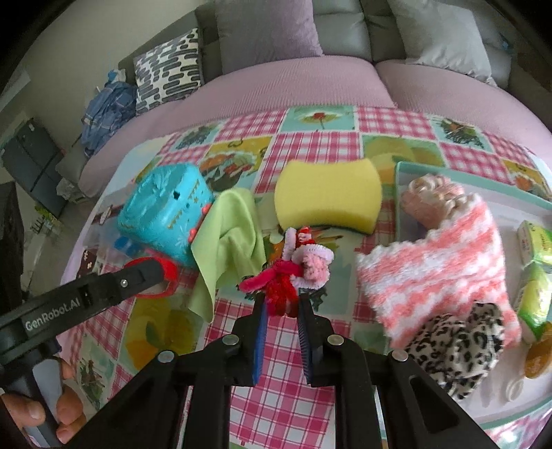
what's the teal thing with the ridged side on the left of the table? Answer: It looks like a teal plastic hair claw clip or a similar ridged plastic item.
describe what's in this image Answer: A gripper reaches over a table with a patchwork-style cloth holding a few soft and colourful items beside a clear bin of more items, with a pink and grey sofa behind.
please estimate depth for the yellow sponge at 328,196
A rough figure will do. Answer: Its depth is about 18 cm.
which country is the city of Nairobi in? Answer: Nairobi is in Kenya.
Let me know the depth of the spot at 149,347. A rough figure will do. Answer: Depth: 18 cm.
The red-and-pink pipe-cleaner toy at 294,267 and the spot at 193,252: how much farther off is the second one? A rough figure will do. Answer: The gap is 4 cm.
